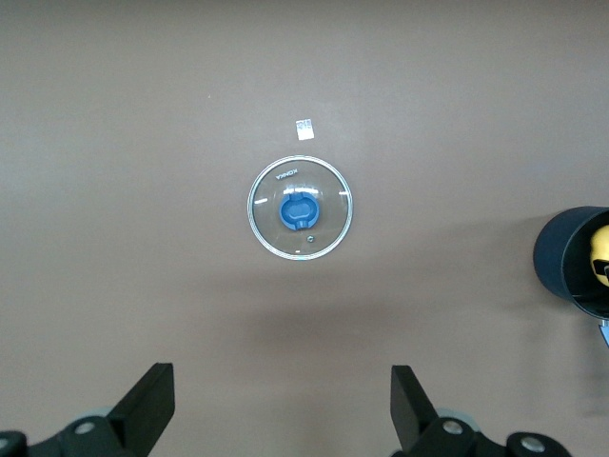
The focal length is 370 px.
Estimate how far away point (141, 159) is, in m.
0.614
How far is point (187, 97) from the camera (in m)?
0.600
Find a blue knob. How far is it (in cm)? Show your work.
Pixel: (299, 208)
Edge pixels: (279, 211), (319, 211)
Apparent span = 319 - 279 = 40 px
Actual span: about 6.2 cm
Depth = focal length * actual span / apparent span = 370 * 6.2 / 40 = 57.4 cm
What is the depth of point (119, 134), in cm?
61.0
